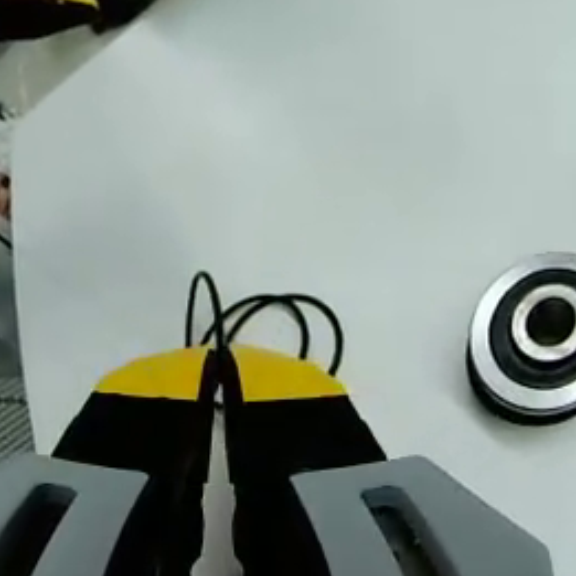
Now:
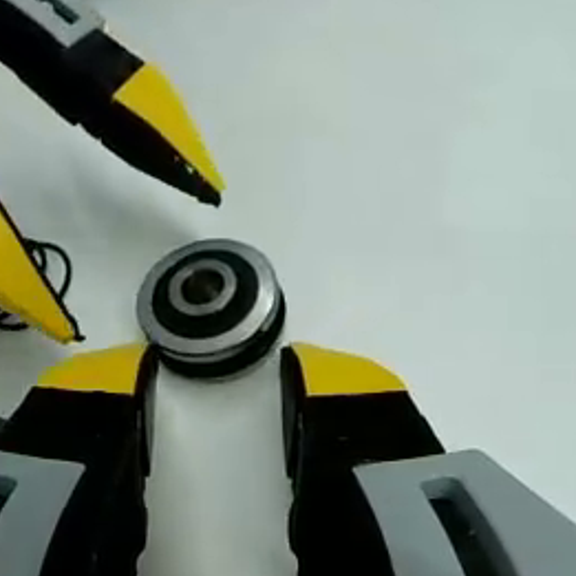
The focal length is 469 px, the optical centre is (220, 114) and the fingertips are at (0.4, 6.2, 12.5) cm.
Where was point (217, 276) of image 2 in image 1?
[569, 312]
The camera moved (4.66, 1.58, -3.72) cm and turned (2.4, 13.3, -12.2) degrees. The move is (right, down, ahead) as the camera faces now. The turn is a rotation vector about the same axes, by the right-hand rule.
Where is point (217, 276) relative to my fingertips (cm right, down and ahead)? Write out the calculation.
Match in image 1: (569, 312)
Lens distortion: too large to triangulate
Depth by eye ~ 13.1 cm
Right of the camera ~ -0.1 cm
Down from the camera ~ 4.8 cm
Offset = (right, down, depth) - fingertips = (-0.1, 4.8, 13.1) - (0.4, 6.2, 12.5) = (-0.5, -1.4, 0.6) cm
Between the fingers? maybe
